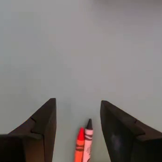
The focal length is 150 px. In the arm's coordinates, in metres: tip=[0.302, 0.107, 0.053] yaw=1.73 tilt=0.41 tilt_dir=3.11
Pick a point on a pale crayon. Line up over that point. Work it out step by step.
Pale crayon: at (88, 136)
Going straight down, the gripper lands at: (70, 101)
Error right in the picture: about 0.018 m
Error up in the picture: about -0.037 m
Picture right, in the arm's axes = (cos(yaw), sin(yaw)) = (cos(1.73), sin(1.73)) = (-0.159, 0.987)
Picture up, in the arm's axes = (-sin(yaw), cos(yaw)) = (-0.987, -0.159)
Move = error right * picture right + error up * picture up = 0.018 * (-0.159, 0.987) + (-0.037) * (-0.987, -0.159) = (0.034, 0.024) m
Goal = tip + move = (0.302, 0.107) + (0.034, 0.024) = (0.336, 0.131) m
Length of the move = sqrt(0.034^2 + 0.024^2) = 0.042 m
Lined up already (within 0.02 m)? 0.042 >= 0.02, so no
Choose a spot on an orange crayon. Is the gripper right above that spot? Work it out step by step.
Orange crayon: at (80, 145)
Going straight down, the gripper lands at: (70, 101)
Error right in the picture: about 0.010 m
Error up in the picture: about -0.047 m
Picture right, in the arm's axes = (cos(yaw), sin(yaw)) = (cos(1.73), sin(1.73)) = (-0.159, 0.987)
Picture up, in the arm's axes = (-sin(yaw), cos(yaw)) = (-0.987, -0.159)
Move = error right * picture right + error up * picture up = 0.010 * (-0.159, 0.987) + (-0.047) * (-0.987, -0.159) = (0.045, 0.017) m
Goal = tip + move = (0.302, 0.107) + (0.045, 0.017) = (0.347, 0.124) m
Length of the move = sqrt(0.045^2 + 0.017^2) = 0.048 m
Lined up (within 0.02 m)? 0.048 >= 0.02, so no
